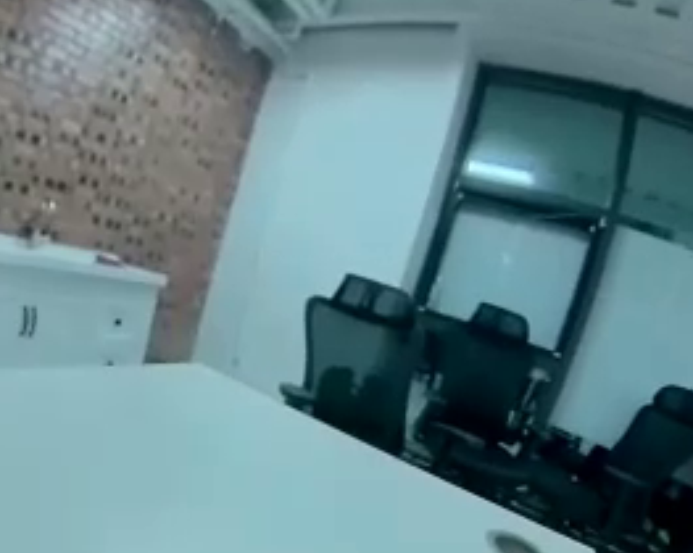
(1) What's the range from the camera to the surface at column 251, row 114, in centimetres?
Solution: 276.9 centimetres
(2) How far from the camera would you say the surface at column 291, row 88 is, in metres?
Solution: 2.728 metres
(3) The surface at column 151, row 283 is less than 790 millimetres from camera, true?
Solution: Nope
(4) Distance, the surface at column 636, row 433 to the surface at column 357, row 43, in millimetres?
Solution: 2762 millimetres
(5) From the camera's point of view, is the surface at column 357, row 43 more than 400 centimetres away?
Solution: Nope
